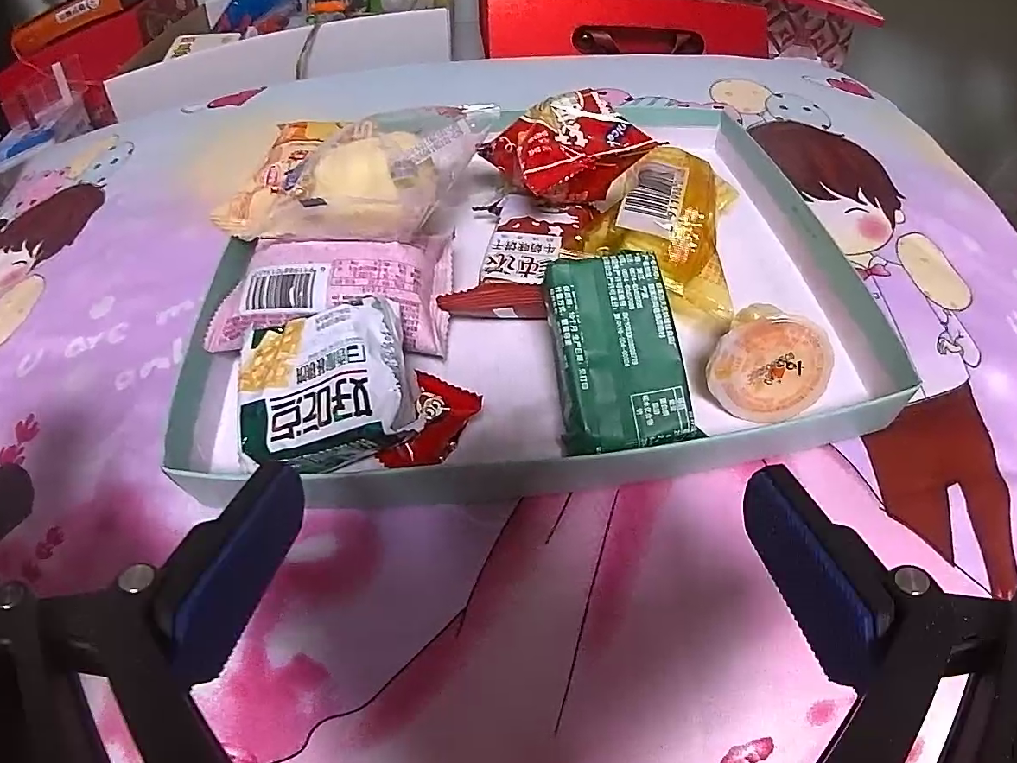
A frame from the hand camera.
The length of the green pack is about 6.9cm.
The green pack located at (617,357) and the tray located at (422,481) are 7.7cm apart.
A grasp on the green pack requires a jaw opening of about 4.4cm.
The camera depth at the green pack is 17.9cm.
